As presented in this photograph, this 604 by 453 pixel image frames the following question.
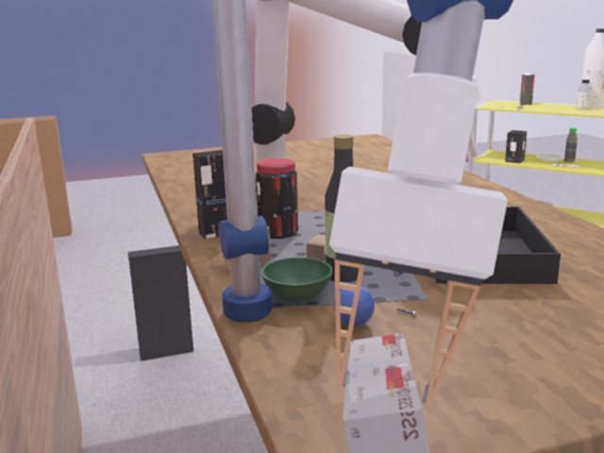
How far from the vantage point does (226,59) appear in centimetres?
82.3

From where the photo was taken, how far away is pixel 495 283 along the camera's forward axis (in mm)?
1030

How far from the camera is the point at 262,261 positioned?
1114mm

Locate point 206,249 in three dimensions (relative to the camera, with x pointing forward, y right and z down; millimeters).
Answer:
(1204, -177, 43)

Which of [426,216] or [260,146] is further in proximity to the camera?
[260,146]

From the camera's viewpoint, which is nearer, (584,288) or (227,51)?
(227,51)

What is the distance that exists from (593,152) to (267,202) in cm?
549.8

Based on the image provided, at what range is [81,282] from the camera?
3387 millimetres

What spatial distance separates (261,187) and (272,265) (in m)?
0.238

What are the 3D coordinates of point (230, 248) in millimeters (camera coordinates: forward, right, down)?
(885, -97, 30)

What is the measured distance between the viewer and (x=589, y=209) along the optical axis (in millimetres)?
4370

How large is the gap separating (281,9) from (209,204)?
46.2cm

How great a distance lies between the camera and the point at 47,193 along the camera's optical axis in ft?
13.027

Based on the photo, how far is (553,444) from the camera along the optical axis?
2.160 feet

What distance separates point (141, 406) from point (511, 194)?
4.993 feet

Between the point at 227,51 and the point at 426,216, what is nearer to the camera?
the point at 426,216

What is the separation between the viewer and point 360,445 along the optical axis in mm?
386
